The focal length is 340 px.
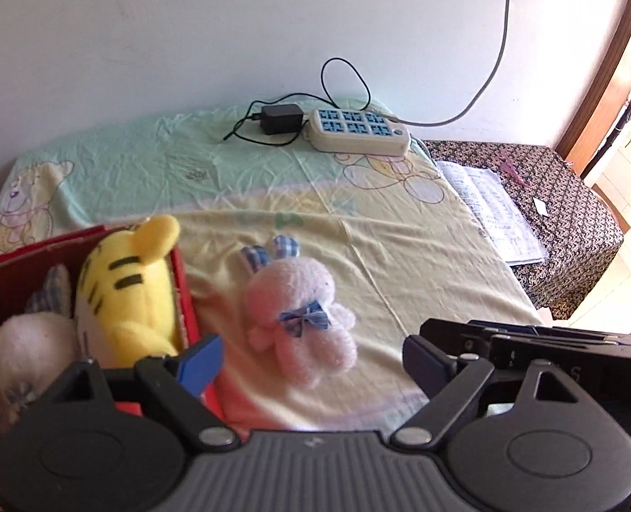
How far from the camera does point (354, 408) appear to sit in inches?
11.41

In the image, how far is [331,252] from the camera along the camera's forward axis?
0.40m

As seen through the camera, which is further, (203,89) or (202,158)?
(203,89)

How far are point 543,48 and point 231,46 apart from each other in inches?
34.05

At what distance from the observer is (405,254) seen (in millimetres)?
415

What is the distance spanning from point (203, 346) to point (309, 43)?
23.90 inches

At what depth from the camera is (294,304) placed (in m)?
0.29

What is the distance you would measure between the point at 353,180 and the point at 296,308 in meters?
0.27

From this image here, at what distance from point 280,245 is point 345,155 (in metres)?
0.24

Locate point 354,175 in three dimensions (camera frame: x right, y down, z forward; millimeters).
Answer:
(60, -123, 499)

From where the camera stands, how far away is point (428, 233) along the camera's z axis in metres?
0.44

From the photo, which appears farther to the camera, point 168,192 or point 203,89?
point 203,89

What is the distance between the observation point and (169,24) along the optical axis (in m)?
0.42

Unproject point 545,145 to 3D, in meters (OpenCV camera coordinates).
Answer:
(0.901, -0.435, 1.032)

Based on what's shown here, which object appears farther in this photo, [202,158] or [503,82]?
[503,82]

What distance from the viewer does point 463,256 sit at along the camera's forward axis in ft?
1.40

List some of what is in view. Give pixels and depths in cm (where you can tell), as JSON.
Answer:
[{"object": "pale plush", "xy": [23, 350]}, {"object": "yellow tiger plush", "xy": [131, 291], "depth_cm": 16.3}]

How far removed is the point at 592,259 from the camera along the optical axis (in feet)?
2.48
